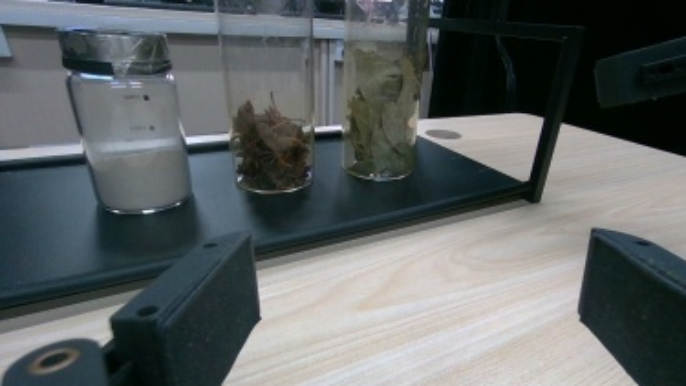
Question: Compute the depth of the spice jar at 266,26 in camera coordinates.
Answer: 9.8 inches

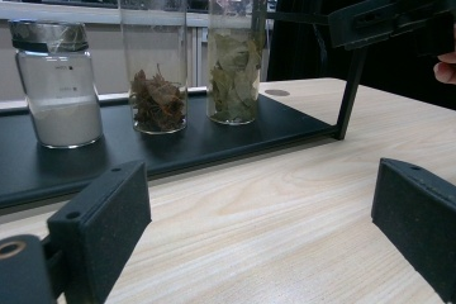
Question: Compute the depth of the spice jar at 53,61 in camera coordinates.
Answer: 8.7 inches

